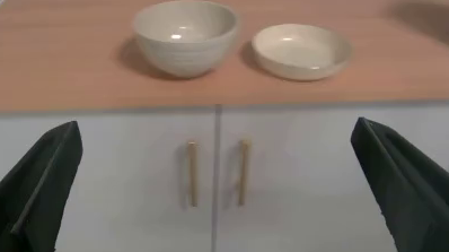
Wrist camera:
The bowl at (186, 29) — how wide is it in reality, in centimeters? 12.1 cm
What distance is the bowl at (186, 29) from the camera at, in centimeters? 55.2 cm
